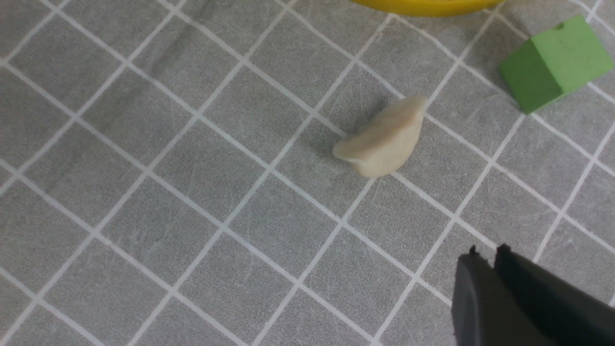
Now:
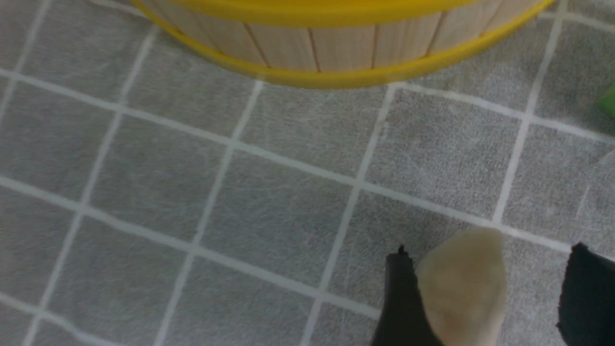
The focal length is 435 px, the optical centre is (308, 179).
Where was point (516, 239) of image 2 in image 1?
[431, 122]
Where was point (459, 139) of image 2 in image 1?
[419, 58]
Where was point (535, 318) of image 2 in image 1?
[427, 164]
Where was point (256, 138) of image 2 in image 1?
[302, 11]
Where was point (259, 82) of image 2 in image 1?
out of view
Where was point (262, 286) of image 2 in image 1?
[277, 96]
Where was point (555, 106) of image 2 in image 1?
[475, 61]
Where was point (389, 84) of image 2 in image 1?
[389, 13]
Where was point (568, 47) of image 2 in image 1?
[492, 34]
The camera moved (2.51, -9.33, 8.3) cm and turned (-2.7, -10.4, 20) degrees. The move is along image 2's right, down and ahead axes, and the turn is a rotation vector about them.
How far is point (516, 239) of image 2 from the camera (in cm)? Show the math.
Match in image 1: (431, 122)
Lens distortion: small
With the camera's turn undone = (431, 122) rotated by (2.7, 10.4, -20) degrees = (488, 41)
Parallax in y = 41 - 239 = -198 px
Pixels from centre = 41 - 179 = -138 px
Depth = (focal length * move down - pixels from centre * move ahead) / parallax = (435 * (-9.33) - (-138) * 8.3) / (-198) = (-4058.55 - (-1145.4)) / (-198) = -2913.15 / (-198) = 14.7 cm
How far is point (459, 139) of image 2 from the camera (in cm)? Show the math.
Match in image 1: (419, 58)
Lens distortion: small
With the camera's turn undone = (419, 58) rotated by (2.7, 10.4, -20) degrees = (452, -19)
Parallax in y = -19 - 139 = -158 px
Pixels from centre = -19 - 179 = -198 px
Depth = (focal length * move down - pixels from centre * move ahead) / parallax = (435 * (-9.33) - (-198) * 8.3) / (-158) = (-4058.55 - (-1643.4)) / (-158) = -2415.15 / (-158) = 15.3 cm
